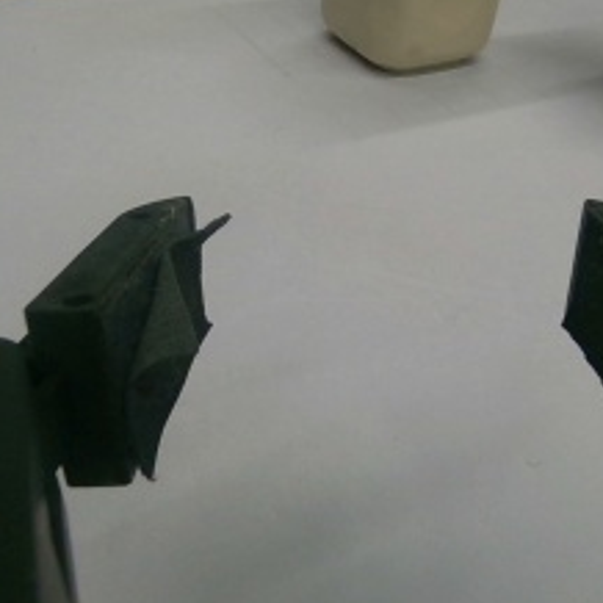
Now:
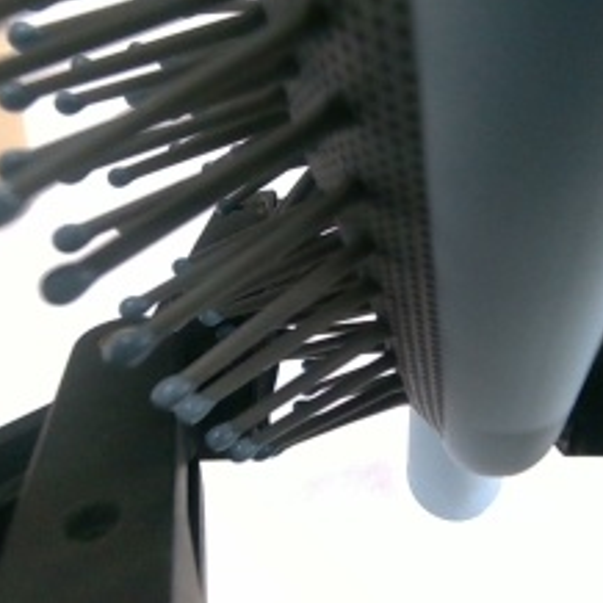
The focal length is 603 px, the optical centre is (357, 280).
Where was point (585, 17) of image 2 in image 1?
out of view
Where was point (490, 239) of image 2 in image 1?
out of view
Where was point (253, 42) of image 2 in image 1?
out of view
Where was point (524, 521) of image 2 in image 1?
out of view
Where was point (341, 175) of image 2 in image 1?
out of view
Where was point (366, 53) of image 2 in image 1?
out of view
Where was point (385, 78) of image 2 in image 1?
out of view
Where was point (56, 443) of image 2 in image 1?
on the gripper
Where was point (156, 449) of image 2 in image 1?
on the gripper
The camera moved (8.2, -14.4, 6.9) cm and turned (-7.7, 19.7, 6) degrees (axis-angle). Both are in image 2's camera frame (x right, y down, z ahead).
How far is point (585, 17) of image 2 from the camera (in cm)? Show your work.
Match in image 1: out of view, so can't triangulate
Depth ≈ 3.8 cm
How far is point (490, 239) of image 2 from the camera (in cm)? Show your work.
Match in image 1: out of view, so can't triangulate
Depth ≈ 5.4 cm
